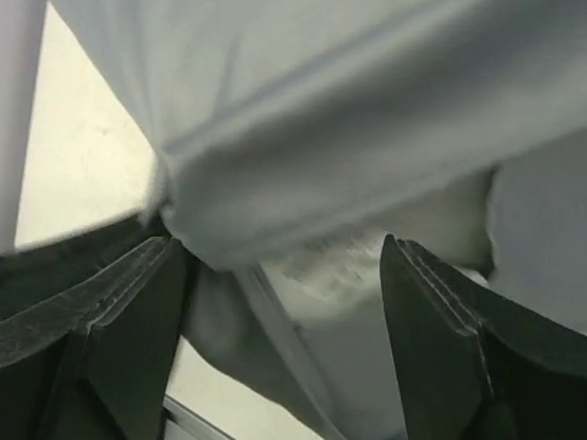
> Does this frame include the hem? Format: JSON
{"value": true}
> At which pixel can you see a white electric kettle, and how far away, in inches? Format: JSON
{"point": null, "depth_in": null}
